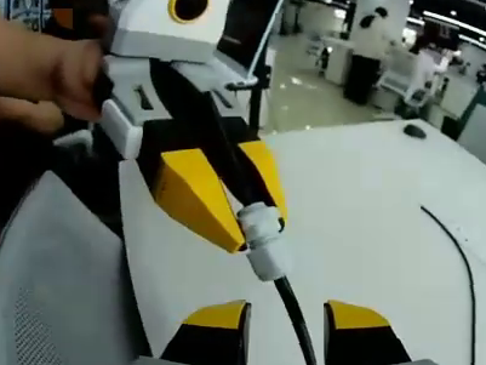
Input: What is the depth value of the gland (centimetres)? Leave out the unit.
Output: 10.3
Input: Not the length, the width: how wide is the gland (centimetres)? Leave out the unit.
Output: 1.6
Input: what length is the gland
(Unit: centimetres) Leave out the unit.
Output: 3.3
